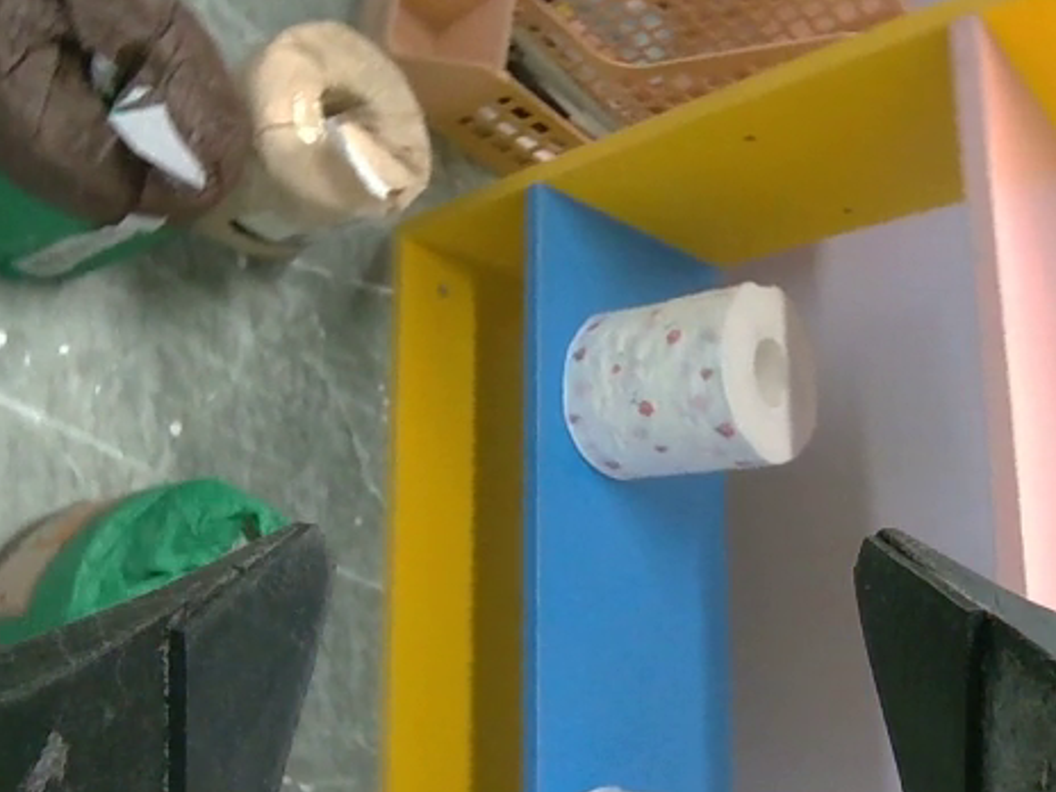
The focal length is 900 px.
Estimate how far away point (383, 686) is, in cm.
58.6
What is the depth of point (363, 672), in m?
0.575
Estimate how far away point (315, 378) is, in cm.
57.2
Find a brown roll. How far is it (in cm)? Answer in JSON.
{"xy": [35, 21], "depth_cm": 34.5}
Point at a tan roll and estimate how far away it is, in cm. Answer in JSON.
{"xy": [344, 149], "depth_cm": 44.8}
